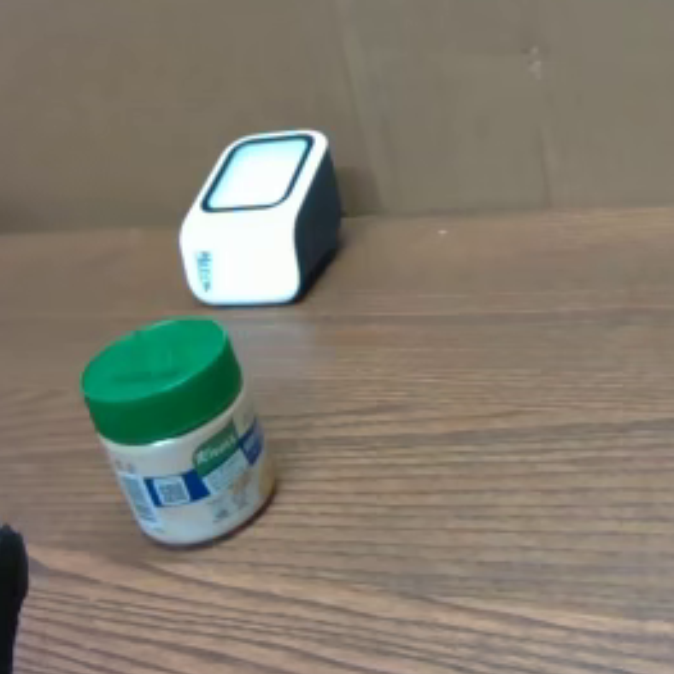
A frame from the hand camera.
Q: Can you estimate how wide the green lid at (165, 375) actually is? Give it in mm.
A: About 63 mm
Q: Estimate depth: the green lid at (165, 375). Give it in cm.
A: About 35.1 cm
